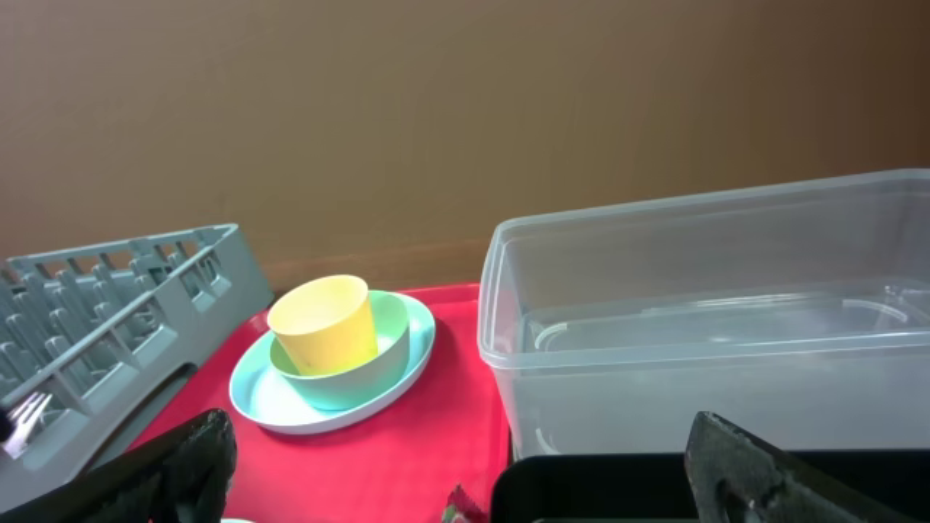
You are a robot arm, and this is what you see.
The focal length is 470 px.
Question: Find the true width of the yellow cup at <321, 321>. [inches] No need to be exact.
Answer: approximately 3 inches

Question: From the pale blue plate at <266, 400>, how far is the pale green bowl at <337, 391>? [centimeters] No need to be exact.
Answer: approximately 9 centimeters

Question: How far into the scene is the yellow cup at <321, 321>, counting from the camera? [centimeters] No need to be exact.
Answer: approximately 34 centimeters

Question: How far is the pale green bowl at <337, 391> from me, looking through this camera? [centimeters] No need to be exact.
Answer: approximately 35 centimeters

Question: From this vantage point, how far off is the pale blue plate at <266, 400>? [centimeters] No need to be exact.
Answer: approximately 40 centimeters

